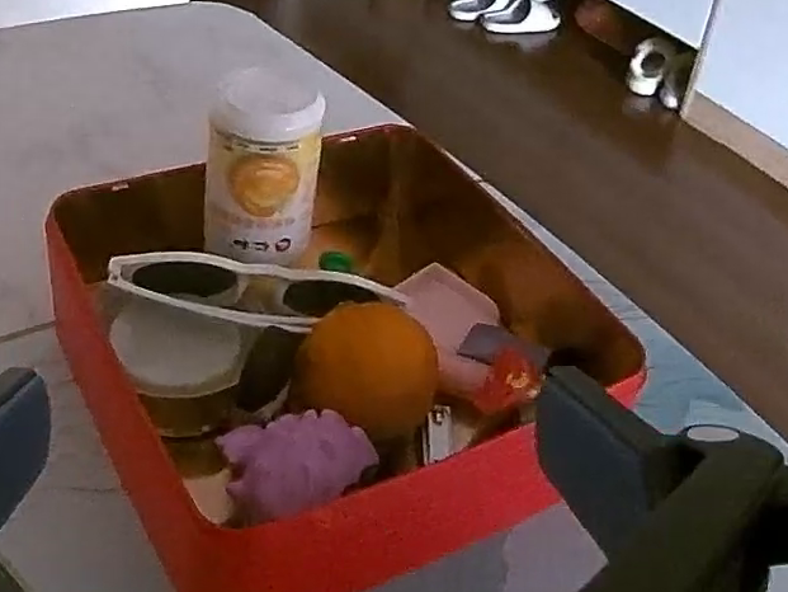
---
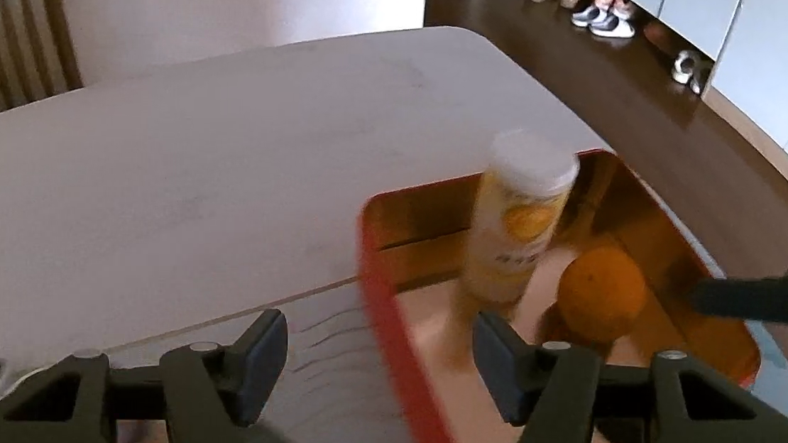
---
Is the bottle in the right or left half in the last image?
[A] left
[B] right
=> B
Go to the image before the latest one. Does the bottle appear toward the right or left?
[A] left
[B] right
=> A
